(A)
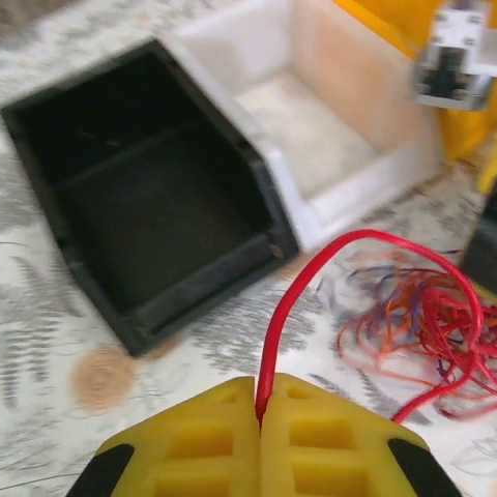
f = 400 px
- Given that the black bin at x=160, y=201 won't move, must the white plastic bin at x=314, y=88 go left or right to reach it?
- Left
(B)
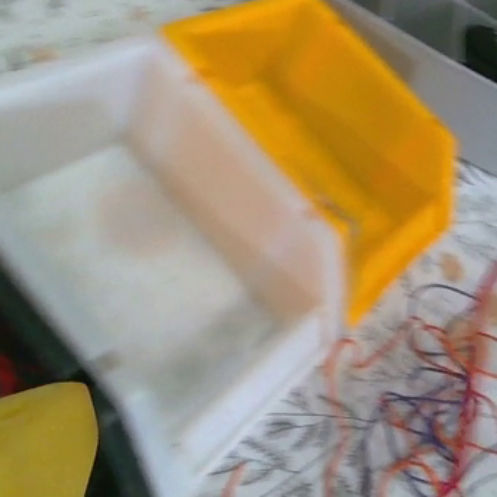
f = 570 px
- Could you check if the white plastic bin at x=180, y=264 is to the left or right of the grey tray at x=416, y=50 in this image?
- Left
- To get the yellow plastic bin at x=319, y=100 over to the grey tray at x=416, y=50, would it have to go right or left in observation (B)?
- Right
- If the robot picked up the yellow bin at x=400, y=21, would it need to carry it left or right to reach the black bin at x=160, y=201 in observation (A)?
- Left
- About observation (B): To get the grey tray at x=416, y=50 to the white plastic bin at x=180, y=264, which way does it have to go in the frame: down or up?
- Down
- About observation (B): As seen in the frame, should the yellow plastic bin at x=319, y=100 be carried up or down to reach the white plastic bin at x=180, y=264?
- Down
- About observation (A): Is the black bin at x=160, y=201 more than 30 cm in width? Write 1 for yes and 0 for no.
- 0
